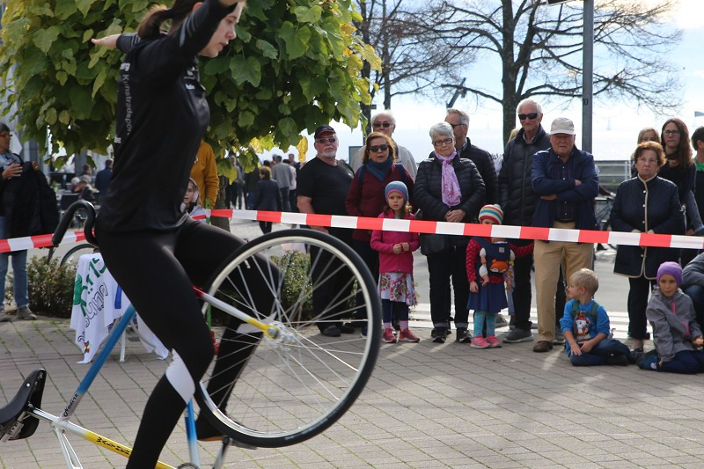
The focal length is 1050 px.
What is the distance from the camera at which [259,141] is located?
11667 millimetres

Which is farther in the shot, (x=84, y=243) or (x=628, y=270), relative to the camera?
(x=84, y=243)

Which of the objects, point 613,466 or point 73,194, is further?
point 73,194

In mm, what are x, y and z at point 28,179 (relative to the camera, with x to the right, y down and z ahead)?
(-3579, -603, 11570)

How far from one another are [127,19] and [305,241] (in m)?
6.68

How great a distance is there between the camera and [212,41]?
3.29 meters

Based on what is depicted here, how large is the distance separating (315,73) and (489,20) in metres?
18.3

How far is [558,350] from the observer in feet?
32.8

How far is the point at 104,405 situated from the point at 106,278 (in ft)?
4.57

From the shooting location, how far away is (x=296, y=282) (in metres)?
5.24

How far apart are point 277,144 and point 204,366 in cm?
749

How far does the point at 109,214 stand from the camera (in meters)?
3.47

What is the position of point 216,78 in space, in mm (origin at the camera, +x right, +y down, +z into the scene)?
(-1297, -1485, 9995)

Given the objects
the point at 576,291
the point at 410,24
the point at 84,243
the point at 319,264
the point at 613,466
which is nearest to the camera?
the point at 319,264

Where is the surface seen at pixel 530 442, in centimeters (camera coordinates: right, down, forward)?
(113, 131, 658)

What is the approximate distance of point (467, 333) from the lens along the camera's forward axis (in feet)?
34.6

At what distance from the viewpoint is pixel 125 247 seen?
11.3ft

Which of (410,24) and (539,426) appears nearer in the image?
(539,426)

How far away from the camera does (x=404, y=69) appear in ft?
93.8

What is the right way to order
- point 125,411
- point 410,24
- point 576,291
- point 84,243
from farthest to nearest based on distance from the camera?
point 410,24 > point 84,243 > point 576,291 > point 125,411

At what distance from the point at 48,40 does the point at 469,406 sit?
5.14 meters

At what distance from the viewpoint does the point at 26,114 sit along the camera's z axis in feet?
34.2

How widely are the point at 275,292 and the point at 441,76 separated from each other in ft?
82.5
